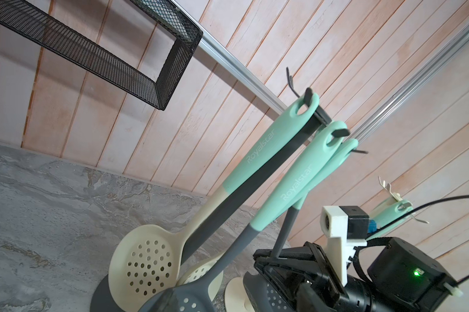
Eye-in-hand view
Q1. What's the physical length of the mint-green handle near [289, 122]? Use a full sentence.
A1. Measured end to end, the mint-green handle near [289, 122] is approximately 11.2 centimeters.

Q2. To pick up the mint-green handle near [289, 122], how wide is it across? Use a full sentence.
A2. The mint-green handle near [289, 122] measures 1.9 centimeters across.

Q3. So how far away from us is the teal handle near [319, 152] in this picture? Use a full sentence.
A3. From the lens, the teal handle near [319, 152] is about 15.4 centimeters away.

